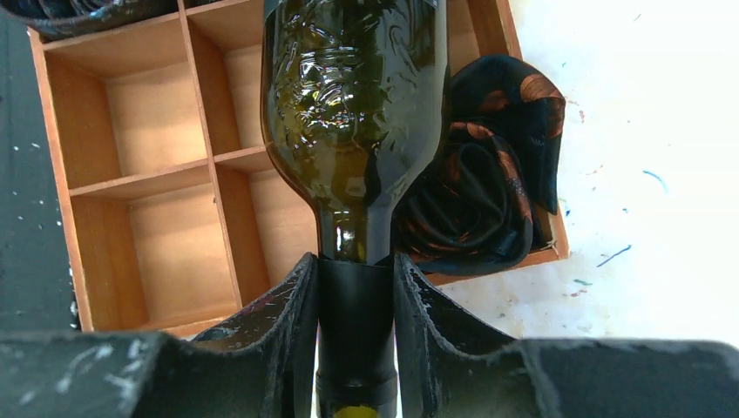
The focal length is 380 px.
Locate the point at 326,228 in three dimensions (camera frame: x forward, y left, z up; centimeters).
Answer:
(13.1, 1.5, -0.6)

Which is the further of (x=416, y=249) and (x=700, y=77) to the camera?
(x=700, y=77)

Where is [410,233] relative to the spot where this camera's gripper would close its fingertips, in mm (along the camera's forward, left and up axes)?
(34, -24, 10)

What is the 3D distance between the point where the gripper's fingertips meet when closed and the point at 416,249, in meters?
0.042

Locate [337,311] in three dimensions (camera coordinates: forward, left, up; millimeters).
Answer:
(125, 11, -33)

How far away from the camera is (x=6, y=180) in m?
0.254

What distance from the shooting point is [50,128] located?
0.677 ft

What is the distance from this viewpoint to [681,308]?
0.230 meters

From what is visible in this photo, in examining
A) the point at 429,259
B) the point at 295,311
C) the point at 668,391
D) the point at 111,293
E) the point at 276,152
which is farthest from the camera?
the point at 111,293

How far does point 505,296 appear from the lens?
236mm

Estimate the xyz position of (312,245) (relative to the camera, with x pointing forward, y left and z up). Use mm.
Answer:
(241, 37, -22)

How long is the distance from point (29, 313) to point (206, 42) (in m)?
0.216

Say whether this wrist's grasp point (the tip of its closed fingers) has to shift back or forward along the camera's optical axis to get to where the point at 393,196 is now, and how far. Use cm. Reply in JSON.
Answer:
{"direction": "back", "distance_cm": 1.8}

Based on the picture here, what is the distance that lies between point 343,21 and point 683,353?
0.115 m

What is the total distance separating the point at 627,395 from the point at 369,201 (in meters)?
0.099

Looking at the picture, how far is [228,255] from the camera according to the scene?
0.648 ft

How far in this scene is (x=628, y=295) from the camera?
23.2 cm

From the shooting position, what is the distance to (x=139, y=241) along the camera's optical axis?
0.810 ft

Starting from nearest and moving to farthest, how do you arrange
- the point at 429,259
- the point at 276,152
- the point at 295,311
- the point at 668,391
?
the point at 668,391, the point at 295,311, the point at 276,152, the point at 429,259

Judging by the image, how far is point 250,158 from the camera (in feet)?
0.686

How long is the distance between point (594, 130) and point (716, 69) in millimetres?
84

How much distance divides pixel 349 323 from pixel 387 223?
0.036 meters

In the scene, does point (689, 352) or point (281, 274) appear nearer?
point (689, 352)

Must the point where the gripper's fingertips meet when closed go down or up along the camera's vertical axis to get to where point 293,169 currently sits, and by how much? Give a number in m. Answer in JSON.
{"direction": "up", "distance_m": 0.035}

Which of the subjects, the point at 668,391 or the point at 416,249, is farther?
the point at 416,249

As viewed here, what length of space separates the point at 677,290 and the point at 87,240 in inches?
13.84

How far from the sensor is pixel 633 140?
0.772 ft
